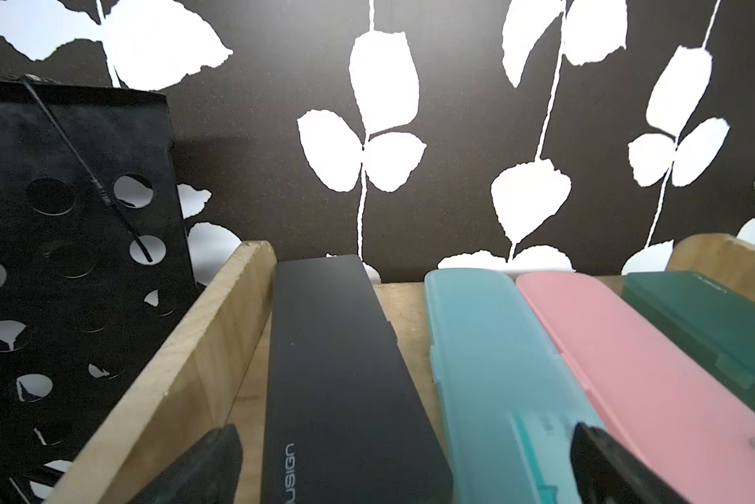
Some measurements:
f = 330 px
Along the approach axis, how far is the dark green case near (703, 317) ahead of the jaws? Answer in mm. 118 millimetres
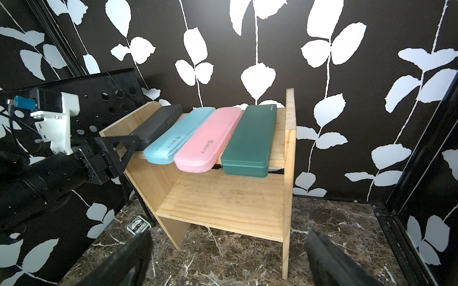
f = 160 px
Along the approach axis, how far is the dark green case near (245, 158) ahead of the jaws? Answer in mm. 137 millimetres
